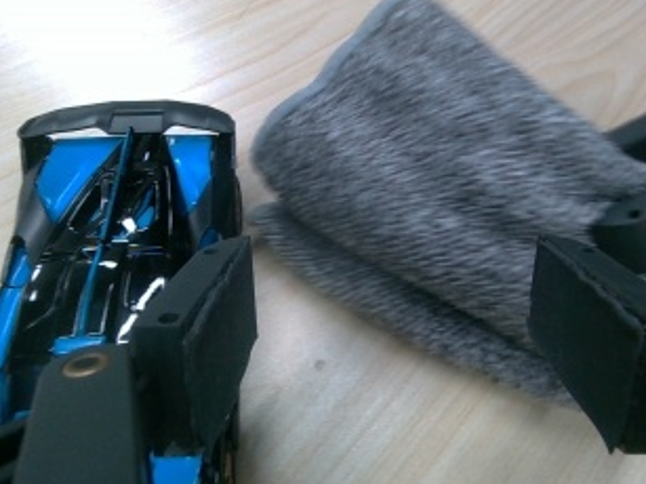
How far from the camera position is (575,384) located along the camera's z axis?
7.8cm

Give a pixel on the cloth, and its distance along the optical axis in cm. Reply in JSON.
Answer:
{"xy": [451, 196], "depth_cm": 13.3}

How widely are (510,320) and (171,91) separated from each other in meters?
0.18

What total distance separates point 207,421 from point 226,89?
17.9 centimetres

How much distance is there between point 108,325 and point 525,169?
0.12 meters

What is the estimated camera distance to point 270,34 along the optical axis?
244 millimetres

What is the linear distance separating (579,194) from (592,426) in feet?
0.24

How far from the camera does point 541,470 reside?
0.13 metres

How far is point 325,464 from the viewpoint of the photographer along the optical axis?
0.432 feet

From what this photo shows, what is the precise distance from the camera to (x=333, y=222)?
14.7 cm

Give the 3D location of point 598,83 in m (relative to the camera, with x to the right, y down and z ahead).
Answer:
(0.148, -0.085, 0.234)

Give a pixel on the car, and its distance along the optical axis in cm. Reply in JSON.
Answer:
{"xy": [102, 228], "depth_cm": 13.5}

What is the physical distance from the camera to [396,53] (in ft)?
0.46

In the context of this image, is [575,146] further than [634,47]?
No

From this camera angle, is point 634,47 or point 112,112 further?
point 634,47

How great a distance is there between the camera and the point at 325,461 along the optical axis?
132 mm

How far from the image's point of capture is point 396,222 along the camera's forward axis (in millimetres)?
135

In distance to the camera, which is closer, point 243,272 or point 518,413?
point 243,272

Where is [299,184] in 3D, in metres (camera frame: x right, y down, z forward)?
(-0.007, -0.019, 0.149)
